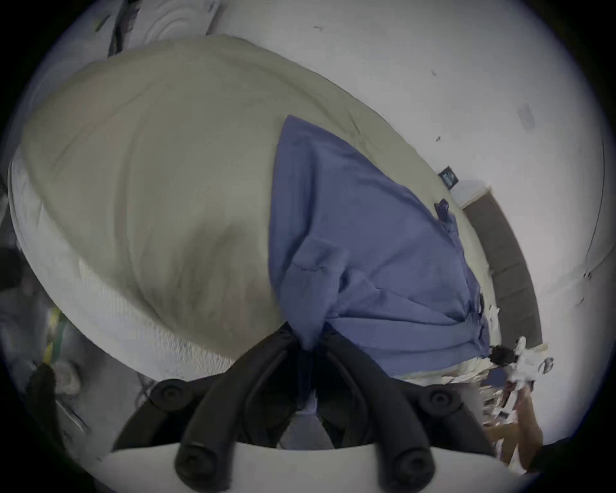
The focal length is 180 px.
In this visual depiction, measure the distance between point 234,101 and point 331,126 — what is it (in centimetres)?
17.6

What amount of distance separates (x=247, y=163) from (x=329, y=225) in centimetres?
10.1

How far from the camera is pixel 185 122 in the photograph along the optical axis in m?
0.136

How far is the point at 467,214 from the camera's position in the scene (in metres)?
1.037

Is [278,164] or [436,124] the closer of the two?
[278,164]

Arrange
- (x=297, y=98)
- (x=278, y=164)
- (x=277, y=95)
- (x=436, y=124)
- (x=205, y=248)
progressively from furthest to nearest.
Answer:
(x=436, y=124), (x=297, y=98), (x=277, y=95), (x=278, y=164), (x=205, y=248)

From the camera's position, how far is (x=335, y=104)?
38.9 cm

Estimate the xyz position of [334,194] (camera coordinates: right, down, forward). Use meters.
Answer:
(0.029, -0.058, 0.194)

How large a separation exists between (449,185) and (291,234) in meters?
1.515

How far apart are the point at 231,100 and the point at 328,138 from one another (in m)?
0.153

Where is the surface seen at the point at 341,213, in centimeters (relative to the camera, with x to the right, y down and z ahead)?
(3.5, -3.5, 18.9)

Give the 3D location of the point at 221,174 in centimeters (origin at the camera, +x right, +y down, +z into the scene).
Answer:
(-7.7, -6.4, 14.1)

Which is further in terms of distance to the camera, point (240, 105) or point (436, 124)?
point (436, 124)

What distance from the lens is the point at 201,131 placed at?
0.469 ft

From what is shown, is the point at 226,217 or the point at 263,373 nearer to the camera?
the point at 263,373

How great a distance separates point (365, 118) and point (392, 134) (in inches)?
10.44

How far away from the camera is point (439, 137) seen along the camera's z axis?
33.34 inches

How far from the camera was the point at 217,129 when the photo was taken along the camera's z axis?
0.153 metres

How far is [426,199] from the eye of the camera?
1.414 feet

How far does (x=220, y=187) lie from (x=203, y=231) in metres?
0.043

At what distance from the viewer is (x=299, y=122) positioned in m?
0.228

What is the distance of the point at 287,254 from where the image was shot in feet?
0.488

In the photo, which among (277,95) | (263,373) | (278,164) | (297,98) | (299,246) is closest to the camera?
(263,373)
